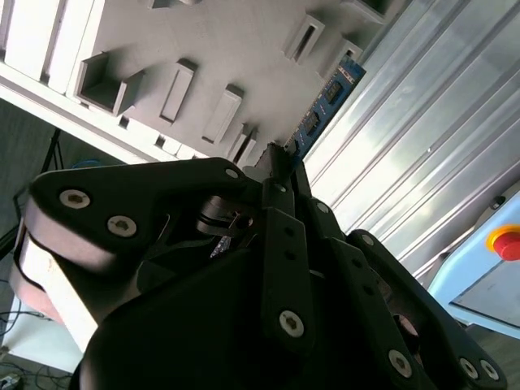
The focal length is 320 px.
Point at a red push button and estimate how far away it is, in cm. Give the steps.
Pixel: (506, 245)
Edge pixels: (506, 233), (506, 260)
Apparent span = 260 - 233 = 27 px
Physical span: about 2.7 cm
Depth = focal length * physical span / apparent span = 320 * 2.7 / 27 = 32.0 cm
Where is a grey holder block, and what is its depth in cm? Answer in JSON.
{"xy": [100, 91], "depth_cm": 28.3}
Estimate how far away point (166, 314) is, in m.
0.06
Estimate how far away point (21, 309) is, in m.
1.57
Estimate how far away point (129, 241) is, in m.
0.07
